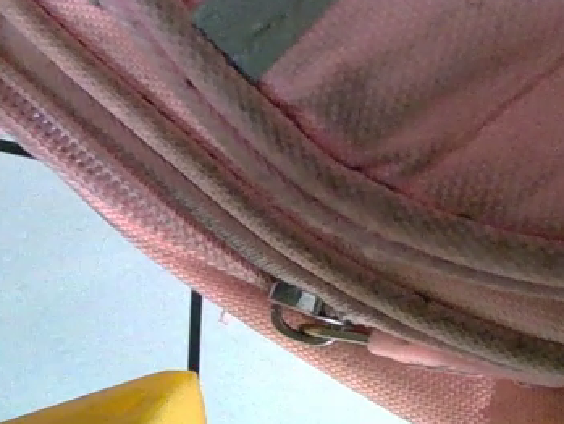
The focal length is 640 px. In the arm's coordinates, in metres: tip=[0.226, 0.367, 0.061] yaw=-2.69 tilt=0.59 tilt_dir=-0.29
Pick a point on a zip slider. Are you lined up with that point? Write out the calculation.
Zip slider: pixel (325, 330)
Where the gripper would land: (396, 393)
Error right in the picture ~ -0.010 m
Error up in the picture ~ 0.010 m
Picture right, in the arm's axes = (cos(yaw), sin(yaw)) = (cos(-2.69), sin(-2.69)) = (-0.900, -0.436)
Picture up, in the arm's axes = (-sin(yaw), cos(yaw)) = (0.436, -0.900)
Move = error right * picture right + error up * picture up = -0.010 * (-0.900, -0.436) + 0.010 * (0.436, -0.900) = (0.013, -0.005) m
Target = tip + move = (0.226, 0.367) + (0.013, -0.005) = (0.239, 0.362) m
Length of the move = sqrt(0.013**2 + (-0.005)**2) = 0.014 m
Lined up (within 0.02 m)? 0.014 < 0.02, so yes
